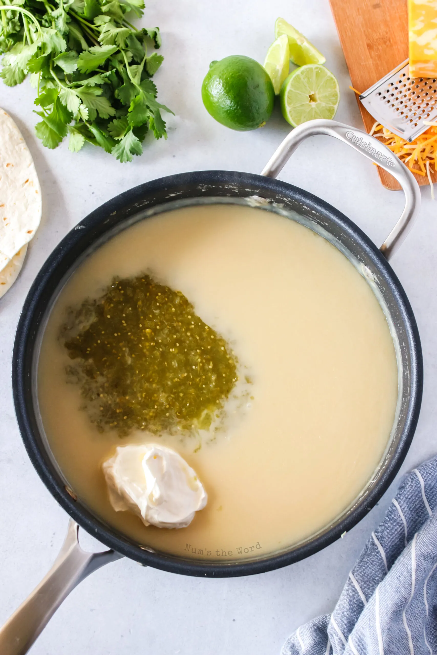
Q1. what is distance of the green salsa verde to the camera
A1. 54.8 centimetres.

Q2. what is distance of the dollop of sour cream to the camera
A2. 51.7 centimetres.

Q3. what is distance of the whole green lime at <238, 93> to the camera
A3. 55.3 centimetres.

